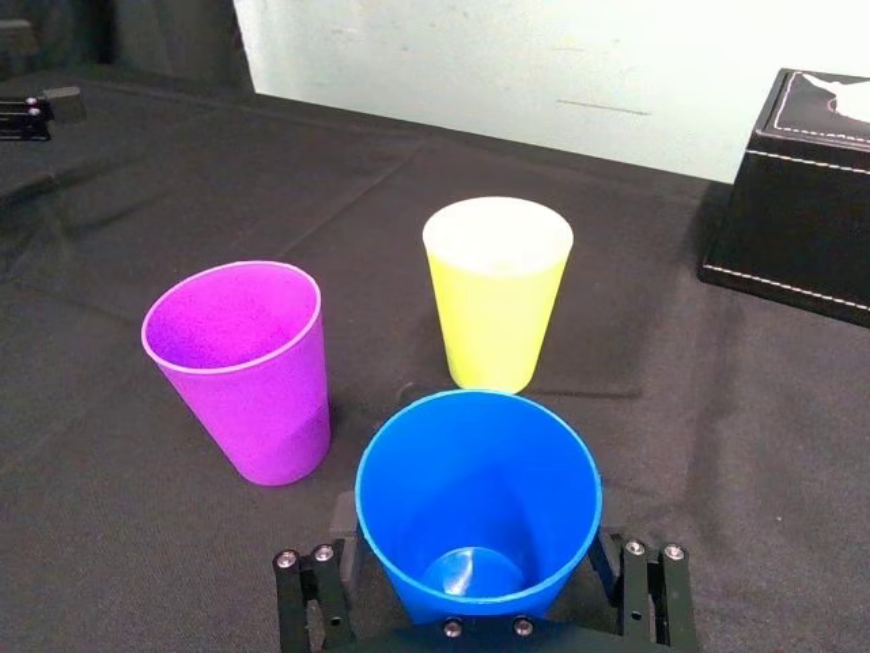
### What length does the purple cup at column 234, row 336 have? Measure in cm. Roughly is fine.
~9 cm

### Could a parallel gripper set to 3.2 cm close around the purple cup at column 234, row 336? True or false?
false

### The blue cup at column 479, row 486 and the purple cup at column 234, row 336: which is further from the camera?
the purple cup

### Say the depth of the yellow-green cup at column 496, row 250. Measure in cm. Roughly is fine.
~26 cm

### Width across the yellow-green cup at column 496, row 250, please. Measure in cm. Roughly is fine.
~5 cm

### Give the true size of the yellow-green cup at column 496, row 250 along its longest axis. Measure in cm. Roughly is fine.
~9 cm

